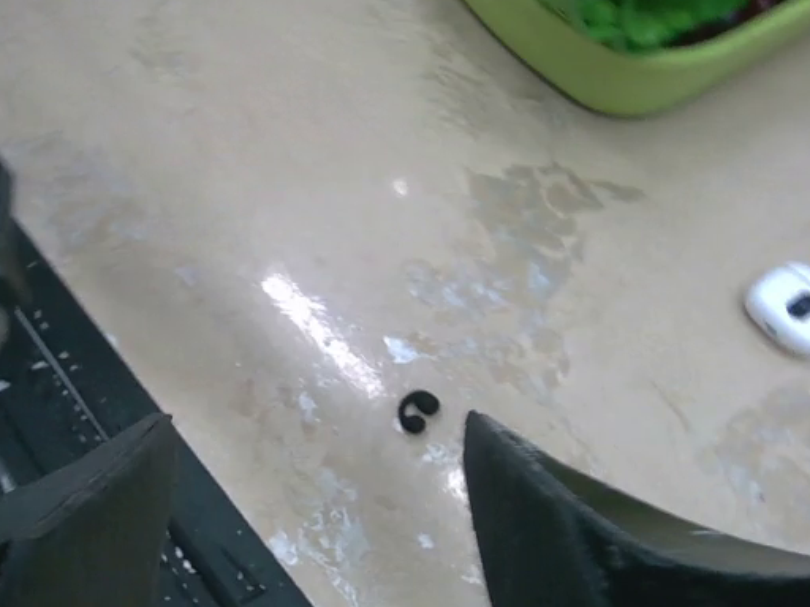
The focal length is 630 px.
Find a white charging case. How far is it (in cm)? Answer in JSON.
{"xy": [780, 302], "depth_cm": 35.6}
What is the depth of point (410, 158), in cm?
44.9
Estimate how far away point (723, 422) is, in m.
0.357
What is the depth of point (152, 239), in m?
0.450
